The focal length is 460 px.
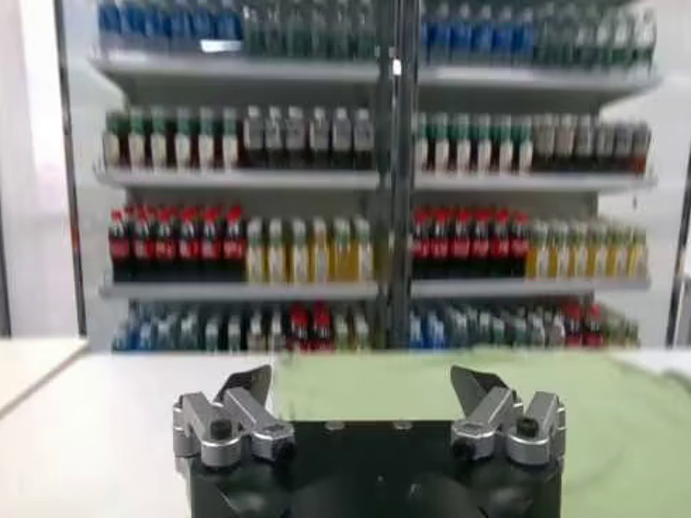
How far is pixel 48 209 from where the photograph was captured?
1.928m

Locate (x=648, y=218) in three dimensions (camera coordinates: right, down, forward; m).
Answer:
(1.054, -0.139, 1.623)

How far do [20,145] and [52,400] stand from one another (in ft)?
5.998

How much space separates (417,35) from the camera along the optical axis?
4.246ft

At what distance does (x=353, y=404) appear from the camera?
0.499 metres

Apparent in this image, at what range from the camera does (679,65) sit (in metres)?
1.560

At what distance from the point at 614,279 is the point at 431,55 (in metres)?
0.824

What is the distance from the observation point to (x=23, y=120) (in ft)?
6.032

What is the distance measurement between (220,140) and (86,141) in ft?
1.295

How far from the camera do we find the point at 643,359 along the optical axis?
0.628 metres

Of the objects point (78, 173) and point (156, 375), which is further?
point (78, 173)

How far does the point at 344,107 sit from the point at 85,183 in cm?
81.0

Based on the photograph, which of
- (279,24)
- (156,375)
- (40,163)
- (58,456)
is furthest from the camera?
(40,163)

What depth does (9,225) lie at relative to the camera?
6.318 feet

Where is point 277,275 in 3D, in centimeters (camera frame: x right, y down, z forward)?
(-19.1, 4.6, 129.8)

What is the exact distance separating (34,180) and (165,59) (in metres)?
1.105

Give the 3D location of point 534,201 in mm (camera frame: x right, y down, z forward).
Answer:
(631, -190, 1561)

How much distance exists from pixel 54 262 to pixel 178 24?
4.257 feet

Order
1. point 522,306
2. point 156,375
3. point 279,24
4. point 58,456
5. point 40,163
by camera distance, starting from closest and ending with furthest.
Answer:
point 58,456 < point 156,375 < point 279,24 < point 522,306 < point 40,163

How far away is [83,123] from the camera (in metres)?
1.298

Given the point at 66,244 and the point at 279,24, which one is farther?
the point at 66,244

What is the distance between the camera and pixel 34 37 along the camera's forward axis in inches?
69.57

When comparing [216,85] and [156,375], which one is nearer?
[156,375]
